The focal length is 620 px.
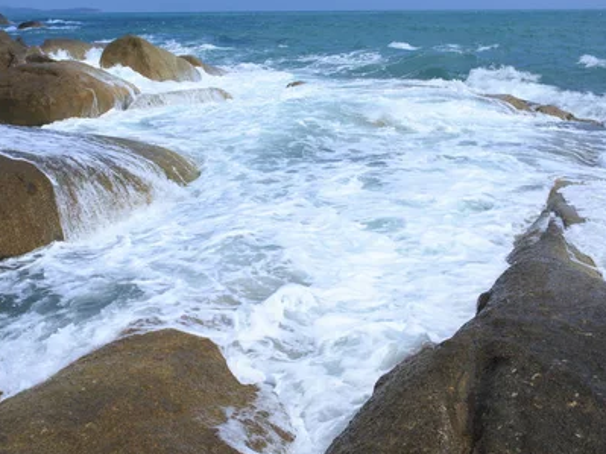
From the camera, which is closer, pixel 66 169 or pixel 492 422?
pixel 492 422

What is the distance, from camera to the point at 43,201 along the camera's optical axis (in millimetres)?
5662

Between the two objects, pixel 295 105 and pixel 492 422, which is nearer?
pixel 492 422

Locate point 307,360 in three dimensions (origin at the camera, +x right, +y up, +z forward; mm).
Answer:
(28, -822, 3805)

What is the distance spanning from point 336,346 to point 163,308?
4.19ft

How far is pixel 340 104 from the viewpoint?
13200 millimetres

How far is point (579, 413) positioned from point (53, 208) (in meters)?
4.88

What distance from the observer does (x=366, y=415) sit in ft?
8.42

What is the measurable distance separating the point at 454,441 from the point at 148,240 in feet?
14.0

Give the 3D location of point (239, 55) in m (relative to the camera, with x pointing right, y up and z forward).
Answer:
(-2.99, 8.05, 28.69)

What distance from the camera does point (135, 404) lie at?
9.06ft

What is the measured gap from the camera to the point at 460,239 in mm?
5713

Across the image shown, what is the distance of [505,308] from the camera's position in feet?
10.5

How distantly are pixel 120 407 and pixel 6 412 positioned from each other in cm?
46

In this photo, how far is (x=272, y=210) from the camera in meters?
6.75

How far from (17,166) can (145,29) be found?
174 feet

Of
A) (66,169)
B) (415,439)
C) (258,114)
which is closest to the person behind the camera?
(415,439)

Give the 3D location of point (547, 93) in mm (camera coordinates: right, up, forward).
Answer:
(6969, 3813, 17437)

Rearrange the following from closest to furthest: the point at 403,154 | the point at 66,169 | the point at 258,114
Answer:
the point at 66,169 < the point at 403,154 < the point at 258,114

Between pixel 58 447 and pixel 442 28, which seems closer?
pixel 58 447

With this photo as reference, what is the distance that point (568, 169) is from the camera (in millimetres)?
8372

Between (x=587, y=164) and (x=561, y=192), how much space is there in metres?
2.18

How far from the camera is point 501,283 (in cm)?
378
